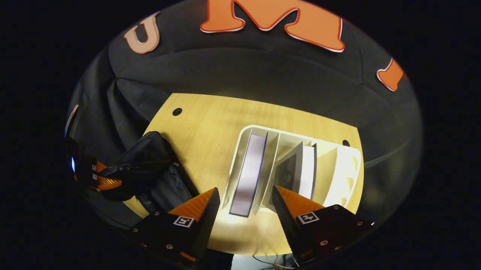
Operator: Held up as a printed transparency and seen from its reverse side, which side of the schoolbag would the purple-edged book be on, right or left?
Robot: Left.
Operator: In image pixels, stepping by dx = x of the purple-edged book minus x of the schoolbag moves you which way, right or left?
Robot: Right.
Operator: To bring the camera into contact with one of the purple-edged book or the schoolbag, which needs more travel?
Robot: The schoolbag.
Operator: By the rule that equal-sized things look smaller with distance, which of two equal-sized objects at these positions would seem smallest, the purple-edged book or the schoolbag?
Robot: The schoolbag.
